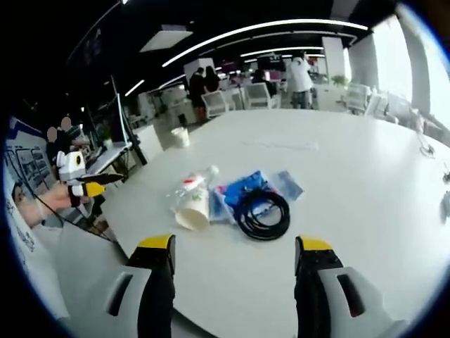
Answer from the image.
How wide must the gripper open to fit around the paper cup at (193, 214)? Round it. roughly 6 cm
